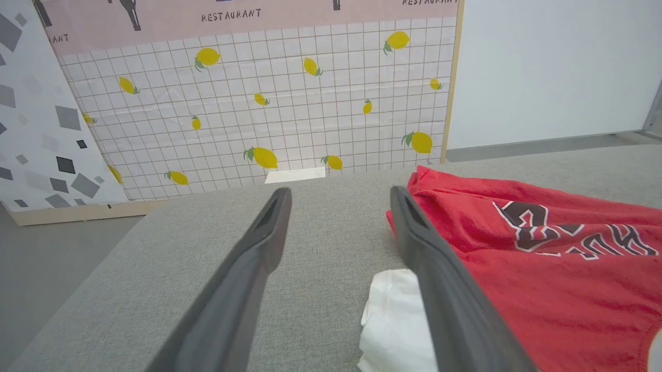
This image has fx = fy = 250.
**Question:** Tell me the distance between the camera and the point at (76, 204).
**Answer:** Approximately 98.1cm.

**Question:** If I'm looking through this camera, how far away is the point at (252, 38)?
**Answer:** Approximately 74.8cm.

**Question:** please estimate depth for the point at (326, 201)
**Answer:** Approximately 36.7cm.

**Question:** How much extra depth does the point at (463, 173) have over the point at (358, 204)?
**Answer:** Approximately 6.5cm.

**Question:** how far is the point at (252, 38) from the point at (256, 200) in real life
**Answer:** Approximately 58.6cm.

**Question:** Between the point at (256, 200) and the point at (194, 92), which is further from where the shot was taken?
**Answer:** The point at (194, 92).

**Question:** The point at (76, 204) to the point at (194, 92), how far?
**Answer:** Approximately 72.8cm.

